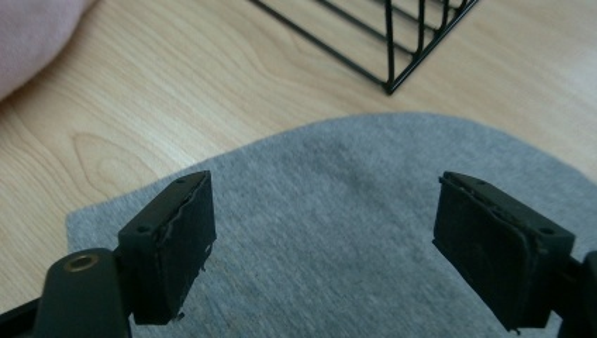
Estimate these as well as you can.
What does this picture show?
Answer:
A piece of grey fabric lies on a light wood-grain surface between two black gripper fingers, with part of a black wire object and some pinkish material at the top.
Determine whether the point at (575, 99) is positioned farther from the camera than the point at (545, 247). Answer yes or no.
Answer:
yes
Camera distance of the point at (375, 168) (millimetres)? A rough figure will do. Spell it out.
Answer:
one hundred forty-four millimetres
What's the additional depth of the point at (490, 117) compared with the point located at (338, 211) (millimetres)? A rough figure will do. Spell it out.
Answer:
thirty-eight millimetres
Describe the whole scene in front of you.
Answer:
My two black gripper fingers reach in from the lower left and right over a grey cloth item on a light wood-grain surface. The corner of a black wire rack or basket comes into view at the top. A soft-looking, pinkish item is partly visible in the upper left corner.
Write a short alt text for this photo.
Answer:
Gripper over grey fabric on wood-grain surface
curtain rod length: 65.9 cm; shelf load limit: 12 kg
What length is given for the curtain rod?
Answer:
65.9 cm
